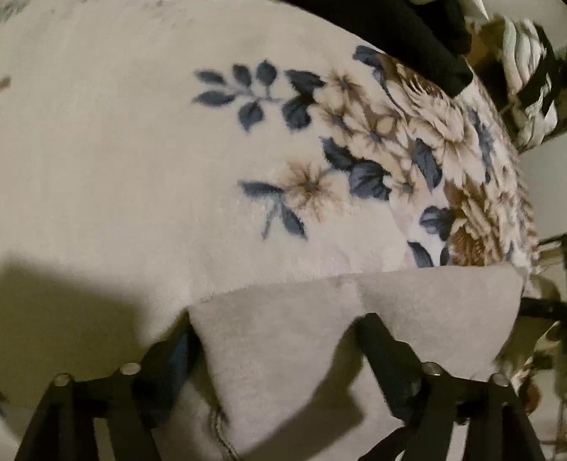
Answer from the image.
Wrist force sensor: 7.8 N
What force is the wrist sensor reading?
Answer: 7.8 N
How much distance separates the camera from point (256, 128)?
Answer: About 0.120 m.
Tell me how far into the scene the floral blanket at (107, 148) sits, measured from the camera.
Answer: Roughly 0.088 m.
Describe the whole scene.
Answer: A cream-coloured cloth with a floral print in brown and dark blue covers most of the view, and a plain light grey or beige piece of fabric lies on it. Two dark gripper fingers reach in from the bottom around the plain fabric. Some black fabric and a striped item can be seen towards the top right.
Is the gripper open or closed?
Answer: The gripper is open, with its two dark fingers spread apart.
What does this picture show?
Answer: It shows a robot gripper at a plain, light-coloured piece of fabric lying on a cream cloth with a floral print.
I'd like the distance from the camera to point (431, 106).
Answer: It's 0.217 m away.
